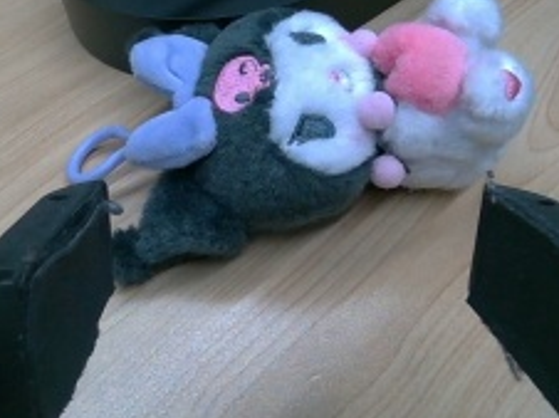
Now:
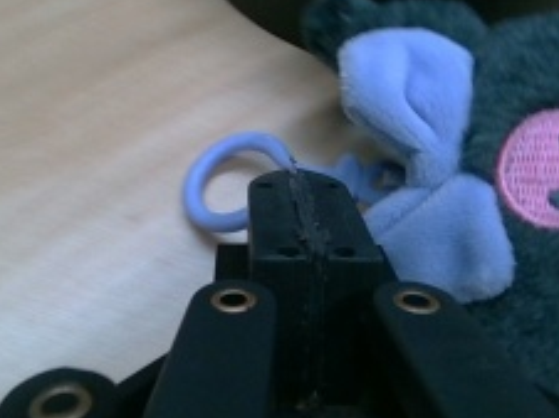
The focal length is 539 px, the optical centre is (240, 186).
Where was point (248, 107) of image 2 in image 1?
[123, 119]
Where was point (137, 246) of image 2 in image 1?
hidden
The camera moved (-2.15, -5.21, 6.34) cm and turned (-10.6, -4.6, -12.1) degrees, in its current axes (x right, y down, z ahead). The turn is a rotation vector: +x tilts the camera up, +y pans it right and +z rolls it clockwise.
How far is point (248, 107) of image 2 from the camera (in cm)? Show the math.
Match in image 1: (123, 119)
Lens distortion: small
Corrected for the turn = (123, 119) rotated by (10.6, 4.6, 12.1) degrees = (191, -3)
Shift in y = -3 - 107 = -110 px
Pixels from centre = -3 - 186 = -189 px
Depth = (focal length · move down - pixels from centre · move ahead) / shift = (539 · (-5.21) - (-189) · 6.34) / (-110) = (-2808.19 - (-1198.26)) / (-110) = -1609.93 / (-110) = 14.6 cm
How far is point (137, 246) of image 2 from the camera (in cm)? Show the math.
Match in image 1: hidden, so can't triangulate
Depth by eye ≈ 12.6 cm
